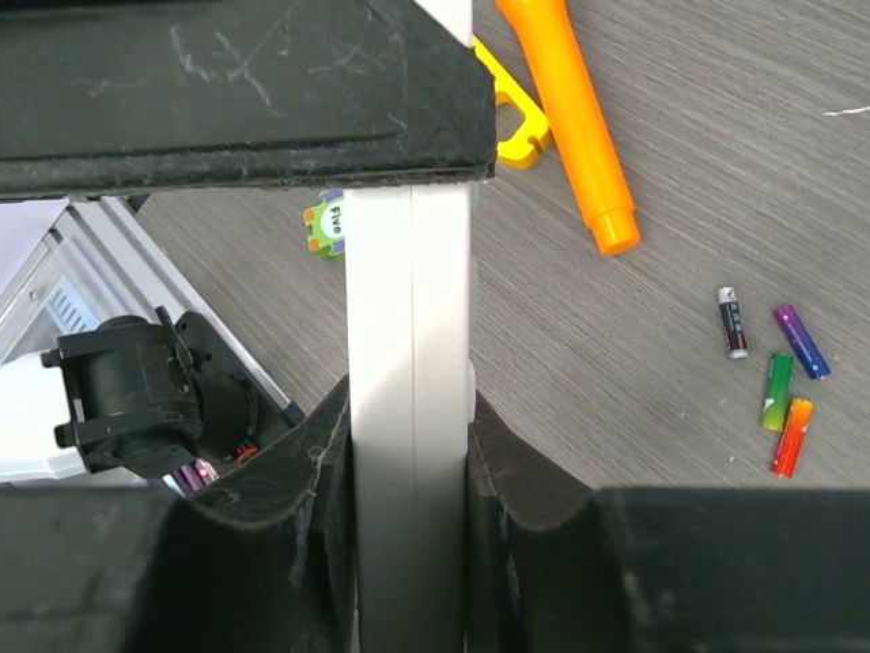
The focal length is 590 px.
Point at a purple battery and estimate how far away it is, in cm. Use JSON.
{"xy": [816, 367], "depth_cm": 31.5}
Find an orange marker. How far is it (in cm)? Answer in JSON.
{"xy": [593, 162], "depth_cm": 36.2}
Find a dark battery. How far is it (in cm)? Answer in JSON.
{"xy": [729, 299], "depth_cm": 33.9}
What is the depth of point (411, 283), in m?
0.096
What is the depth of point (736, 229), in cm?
35.2
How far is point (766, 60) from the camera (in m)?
0.365
